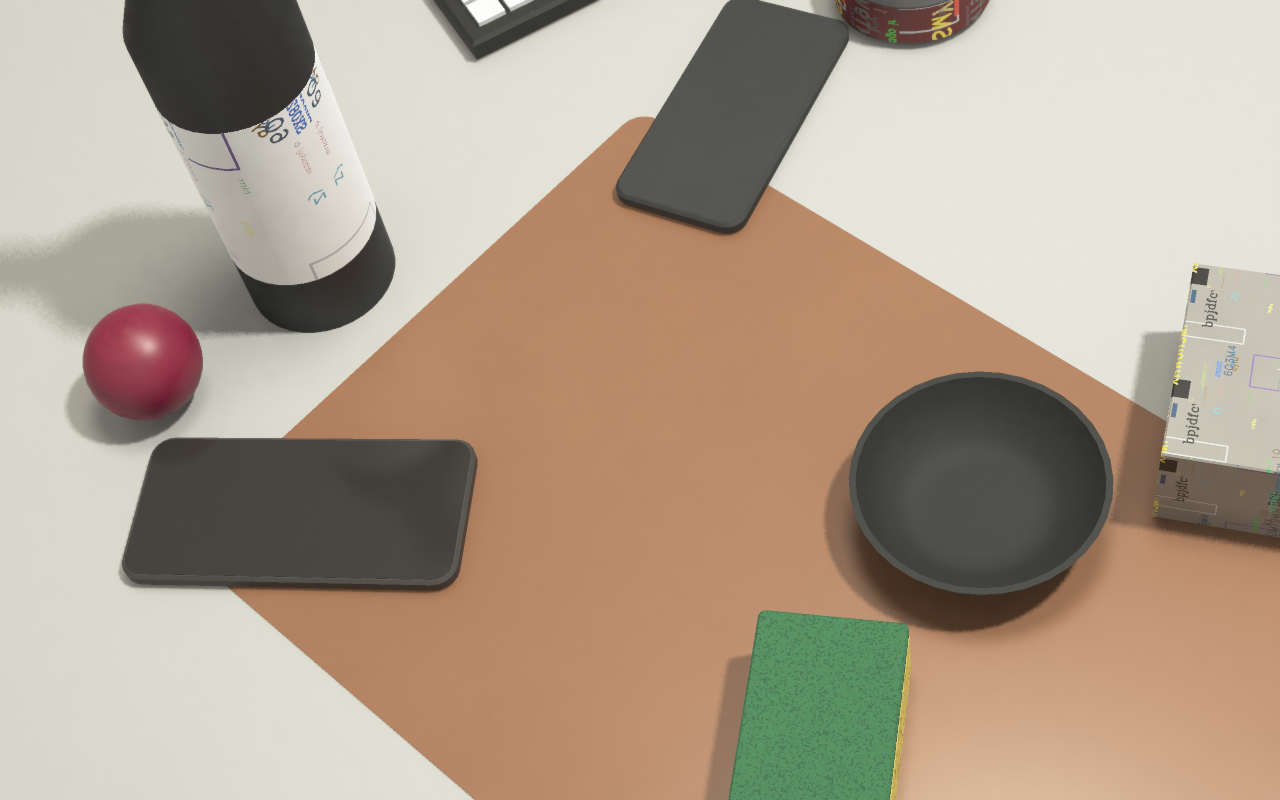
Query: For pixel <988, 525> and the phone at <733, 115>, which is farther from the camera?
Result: The phone at <733, 115>
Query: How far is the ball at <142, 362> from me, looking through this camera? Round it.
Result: 93 centimeters
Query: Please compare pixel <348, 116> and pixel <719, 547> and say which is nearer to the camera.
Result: Pixel <719, 547>
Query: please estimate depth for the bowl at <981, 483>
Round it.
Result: 88 centimeters
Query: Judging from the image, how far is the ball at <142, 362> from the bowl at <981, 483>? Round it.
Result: 39 centimeters
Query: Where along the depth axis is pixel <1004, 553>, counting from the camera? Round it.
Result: 86 centimeters
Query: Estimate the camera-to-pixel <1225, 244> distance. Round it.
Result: 94 centimeters
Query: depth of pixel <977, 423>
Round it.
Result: 89 centimeters
